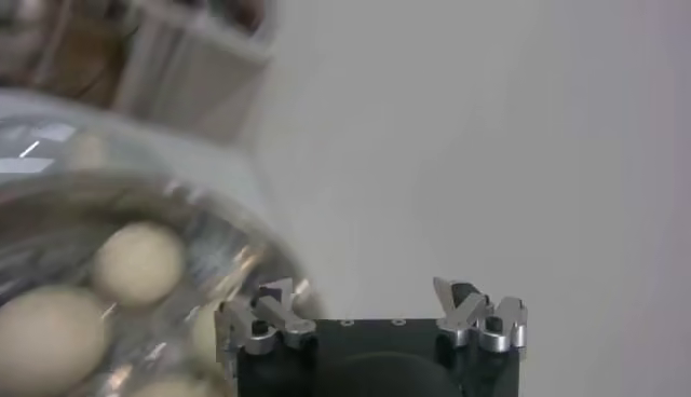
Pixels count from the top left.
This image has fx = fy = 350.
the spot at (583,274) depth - 37.7 cm
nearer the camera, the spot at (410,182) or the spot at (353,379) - the spot at (353,379)
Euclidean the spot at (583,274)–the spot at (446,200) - 18.7 cm
